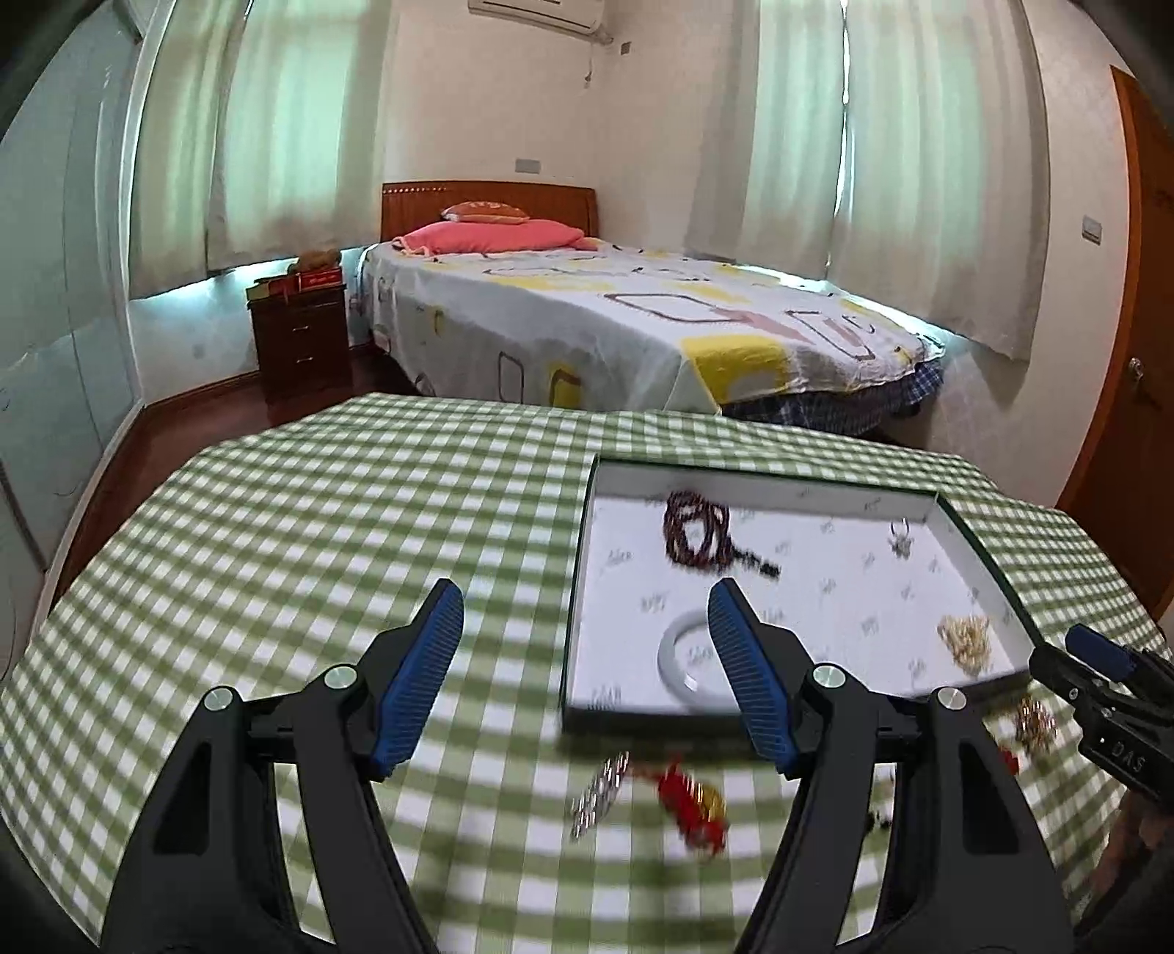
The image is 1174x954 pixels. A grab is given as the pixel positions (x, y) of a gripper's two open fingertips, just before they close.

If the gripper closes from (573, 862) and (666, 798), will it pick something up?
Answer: No

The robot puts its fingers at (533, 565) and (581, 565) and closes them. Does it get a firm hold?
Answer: No

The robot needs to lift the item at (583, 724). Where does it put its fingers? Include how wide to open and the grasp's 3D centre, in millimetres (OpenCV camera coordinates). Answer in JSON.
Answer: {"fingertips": [[530, 693], [599, 662]], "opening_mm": 39, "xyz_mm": [-11, 101, 208]}

